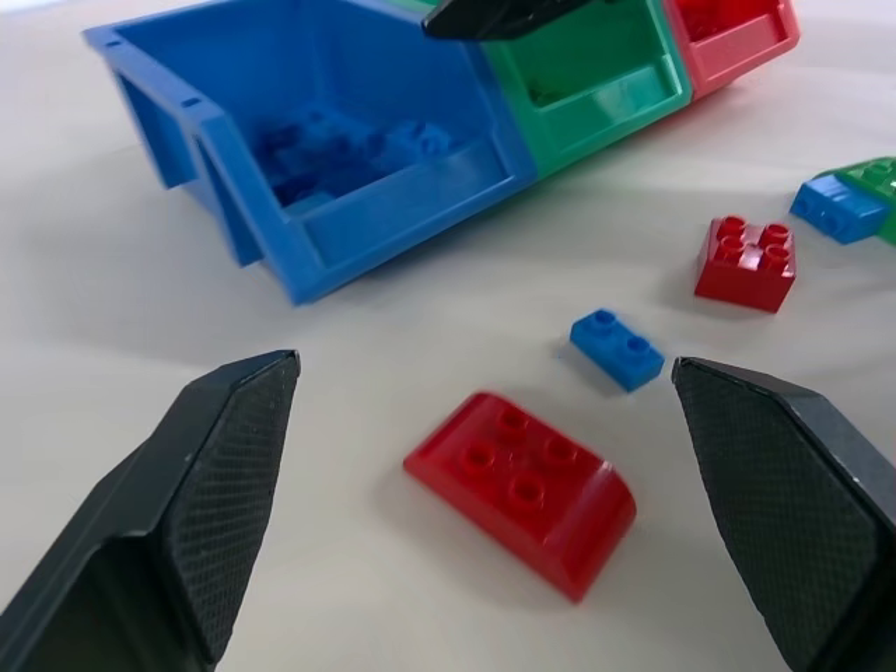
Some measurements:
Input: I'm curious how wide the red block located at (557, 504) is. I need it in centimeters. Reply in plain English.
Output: Edge to edge, the red block located at (557, 504) spans 3.4 cm.
